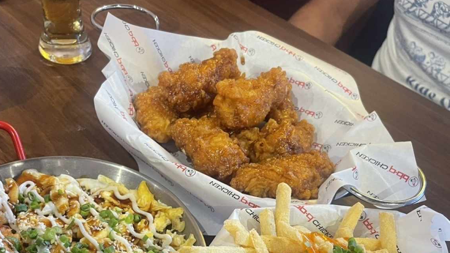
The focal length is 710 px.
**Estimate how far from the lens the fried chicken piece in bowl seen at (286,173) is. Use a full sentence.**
Along the camera's viewing axis, the fried chicken piece in bowl seen at (286,173) is 62.7 cm out.

